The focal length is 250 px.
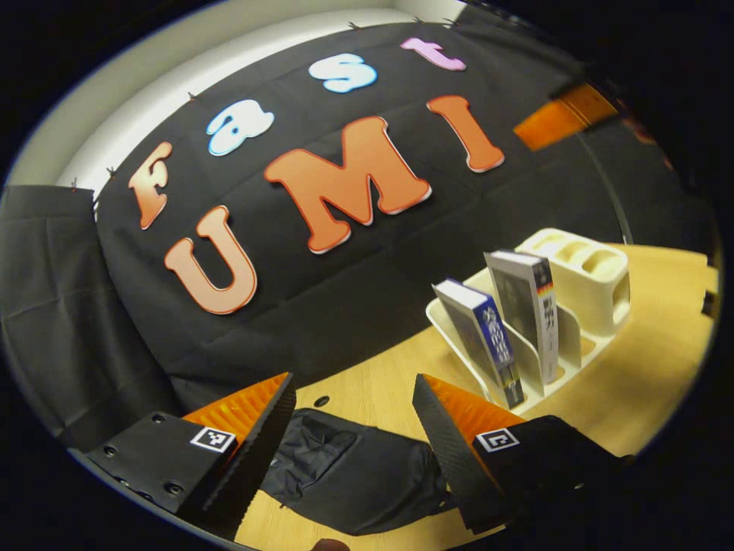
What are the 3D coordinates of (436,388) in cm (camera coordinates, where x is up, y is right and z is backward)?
(-7.3, 4.1, -12.2)

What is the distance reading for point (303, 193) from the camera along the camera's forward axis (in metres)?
0.624

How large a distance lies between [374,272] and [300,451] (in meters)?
0.579

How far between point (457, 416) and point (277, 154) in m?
0.759

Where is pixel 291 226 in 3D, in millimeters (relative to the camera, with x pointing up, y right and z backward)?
(160, -212, -657)

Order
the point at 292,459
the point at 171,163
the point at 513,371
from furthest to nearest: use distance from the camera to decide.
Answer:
1. the point at 171,163
2. the point at 292,459
3. the point at 513,371

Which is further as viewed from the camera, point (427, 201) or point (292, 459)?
point (427, 201)

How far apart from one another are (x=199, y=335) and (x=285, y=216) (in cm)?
58.6

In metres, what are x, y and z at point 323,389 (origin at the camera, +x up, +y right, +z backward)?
(-0.450, -0.147, -0.752)

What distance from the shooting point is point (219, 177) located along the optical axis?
0.602 meters

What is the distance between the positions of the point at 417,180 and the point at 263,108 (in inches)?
22.28

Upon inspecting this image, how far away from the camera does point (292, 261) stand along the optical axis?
68.3 cm

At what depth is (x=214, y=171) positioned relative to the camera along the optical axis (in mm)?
595

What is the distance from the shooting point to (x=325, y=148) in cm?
60.4

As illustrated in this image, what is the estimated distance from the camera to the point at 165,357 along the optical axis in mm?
723

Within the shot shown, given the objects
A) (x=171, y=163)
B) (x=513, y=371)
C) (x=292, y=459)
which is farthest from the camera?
(x=171, y=163)

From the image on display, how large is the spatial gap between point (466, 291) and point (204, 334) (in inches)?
33.60

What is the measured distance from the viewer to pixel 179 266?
0.656 metres

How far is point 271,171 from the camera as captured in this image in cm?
60.3

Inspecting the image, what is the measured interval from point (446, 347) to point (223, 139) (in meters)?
0.994

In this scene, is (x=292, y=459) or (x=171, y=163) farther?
(x=171, y=163)

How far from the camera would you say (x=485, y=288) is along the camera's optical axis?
50.1 cm

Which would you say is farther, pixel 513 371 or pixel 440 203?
pixel 440 203
